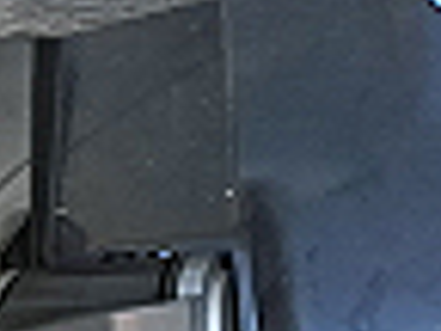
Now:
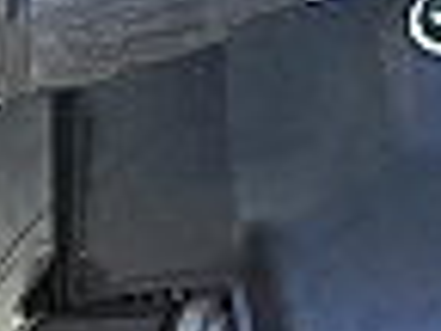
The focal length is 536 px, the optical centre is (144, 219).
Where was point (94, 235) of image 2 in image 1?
[76, 194]
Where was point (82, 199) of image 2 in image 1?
[62, 154]
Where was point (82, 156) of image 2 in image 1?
[63, 109]
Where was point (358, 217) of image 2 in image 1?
[364, 179]
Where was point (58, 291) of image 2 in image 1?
[33, 248]
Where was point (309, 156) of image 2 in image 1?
[314, 114]
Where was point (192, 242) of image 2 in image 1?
[183, 202]
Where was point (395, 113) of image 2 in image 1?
[406, 72]
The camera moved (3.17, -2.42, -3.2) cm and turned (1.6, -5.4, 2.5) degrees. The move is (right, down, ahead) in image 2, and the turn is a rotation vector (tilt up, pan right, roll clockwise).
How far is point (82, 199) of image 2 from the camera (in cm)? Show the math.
Same point in image 1: (62, 154)
Lens distortion: small
With the camera's turn undone = (62, 154) rotated by (-1.6, 5.4, -2.5) degrees = (111, 172)
Shift in x = 111 − 82 = 29 px
Pixels from centre = 111 − 144 = -33 px
Depth = (focal length × move right − pixels from centre × move ahead) ÷ shift = (536 × 3.17 − (-33) × (-3.2)) ÷ 29 = (1699.12 − 105.6) ÷ 29 = 1593.52 ÷ 29 = 54.9 cm
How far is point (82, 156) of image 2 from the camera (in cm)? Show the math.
Same point in image 1: (63, 109)
Lens distortion: small
With the camera's turn undone = (63, 109) rotated by (-1.6, 5.4, -2.5) degrees = (110, 128)
Shift in x = 110 − 82 = 28 px
Pixels from centre = 110 − 144 = -34 px
Depth = (focal length × move right − pixels from centre × move ahead) ÷ shift = (536 × 3.17 − (-34) × (-3.2)) ÷ 28 = (1699.12 − 108.8) ÷ 28 = 1590.32 ÷ 28 = 56.8 cm
